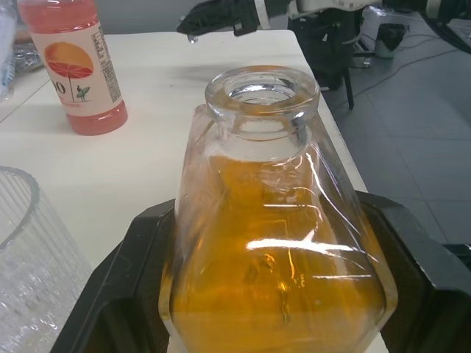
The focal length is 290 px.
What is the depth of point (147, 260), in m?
0.065
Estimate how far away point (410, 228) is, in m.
0.068
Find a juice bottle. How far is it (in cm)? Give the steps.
Pixel: (66, 31)
Opposite edges: (48, 70), (108, 52)
Span in pixels = sqrt((108 - 48)^2 + (70 - 52)^2) = 63 px
Real span ≈ 5.9 cm
Depth = focal length * real span / span in pixels = 290 * 5.9 / 63 = 27.2 cm
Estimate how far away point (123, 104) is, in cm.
32.6
